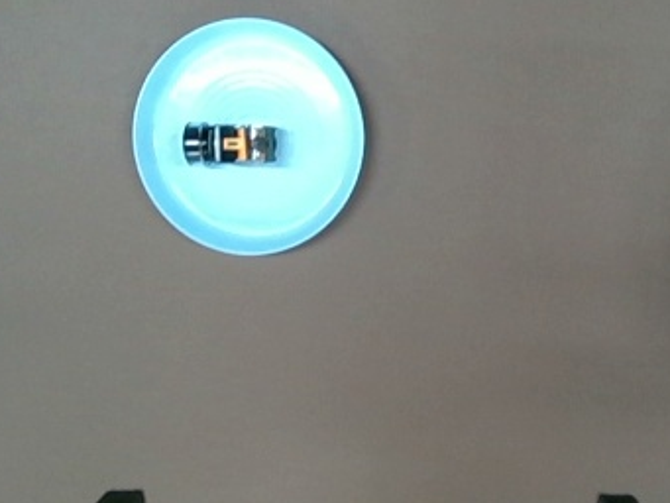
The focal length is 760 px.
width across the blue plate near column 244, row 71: 18 centimeters
